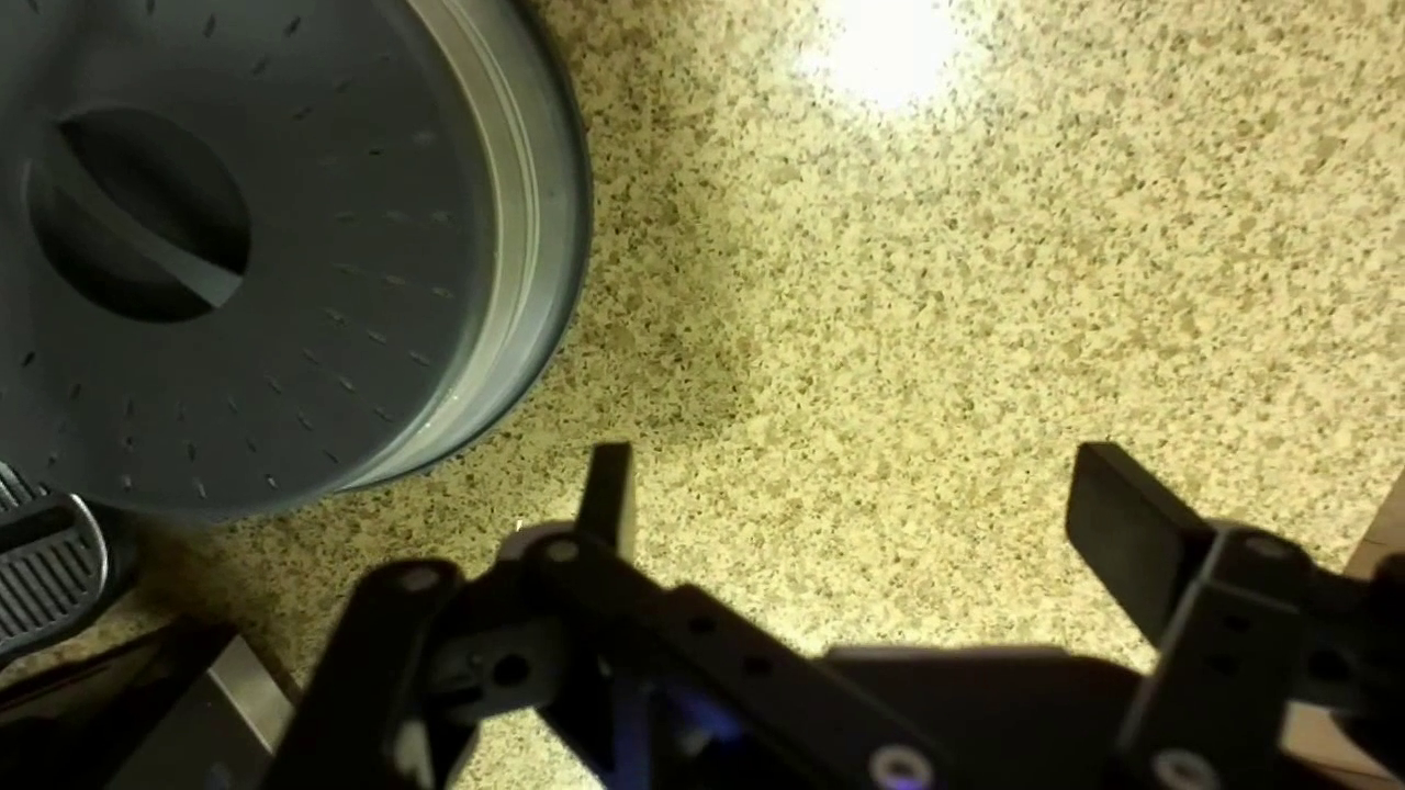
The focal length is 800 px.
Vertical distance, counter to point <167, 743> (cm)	8.5
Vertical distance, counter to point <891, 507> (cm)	0.0
